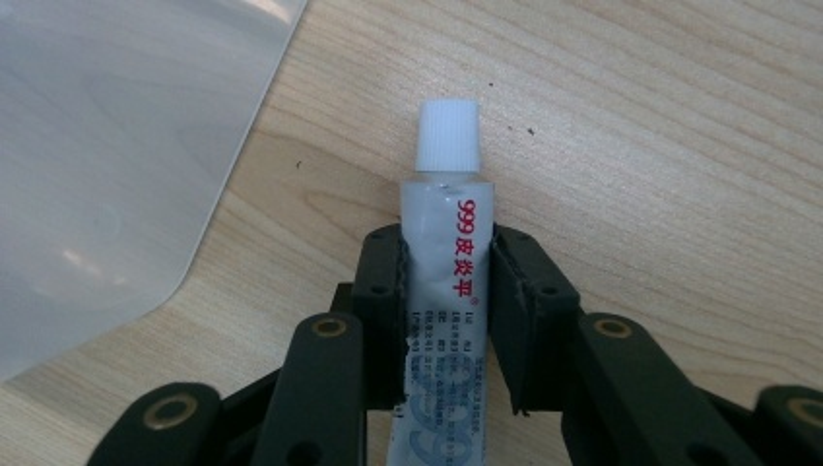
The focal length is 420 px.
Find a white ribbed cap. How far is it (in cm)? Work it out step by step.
Pixel: (447, 138)
Edge pixels: (447, 99), (447, 171)
Apparent span = 171 - 99 = 72 px
Actual span ≈ 1.4 cm
Depth = focal length * actual span / apparent span = 420 * 1.4 / 72 = 8.2 cm
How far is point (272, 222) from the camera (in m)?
0.116
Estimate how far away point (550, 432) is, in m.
0.117
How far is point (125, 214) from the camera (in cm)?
11.8
